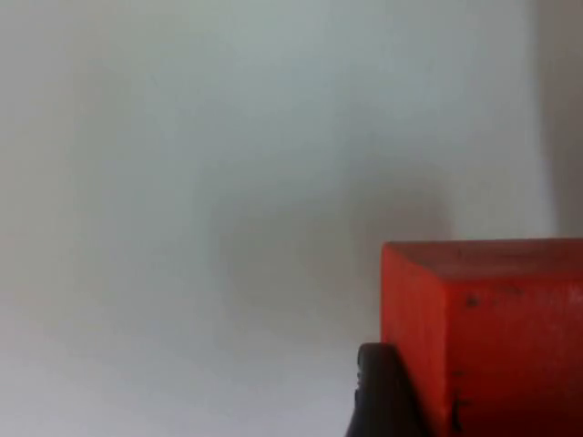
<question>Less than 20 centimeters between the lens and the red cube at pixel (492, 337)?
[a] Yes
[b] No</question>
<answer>[a] Yes</answer>
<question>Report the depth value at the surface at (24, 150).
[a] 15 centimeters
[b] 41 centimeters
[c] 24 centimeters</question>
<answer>[a] 15 centimeters</answer>
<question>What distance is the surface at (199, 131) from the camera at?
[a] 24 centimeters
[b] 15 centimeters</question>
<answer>[b] 15 centimeters</answer>
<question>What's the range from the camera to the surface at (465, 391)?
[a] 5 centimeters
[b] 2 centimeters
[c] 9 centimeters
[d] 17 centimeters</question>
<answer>[c] 9 centimeters</answer>
